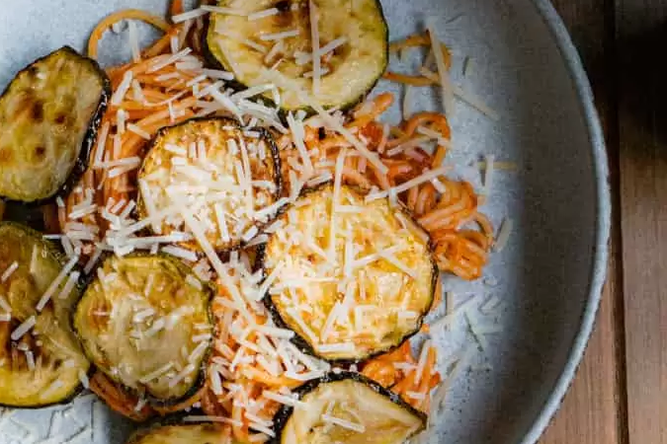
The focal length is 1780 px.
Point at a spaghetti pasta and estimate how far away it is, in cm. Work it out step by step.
Location: (306, 163)
Edge pixels: (93, 36), (439, 376)
Apparent size = sqrt((439 - 93)^2 + (376 - 36)^2) = 485 px
Actual size ≈ 15.0 cm
Depth = focal length * actual size / apparent size = 1780 * 15.0 / 485 = 55.1 cm
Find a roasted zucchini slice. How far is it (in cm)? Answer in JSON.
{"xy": [10, 320], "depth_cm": 54.7}
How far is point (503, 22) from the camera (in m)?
0.56
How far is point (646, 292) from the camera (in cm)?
57.1
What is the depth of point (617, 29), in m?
0.57
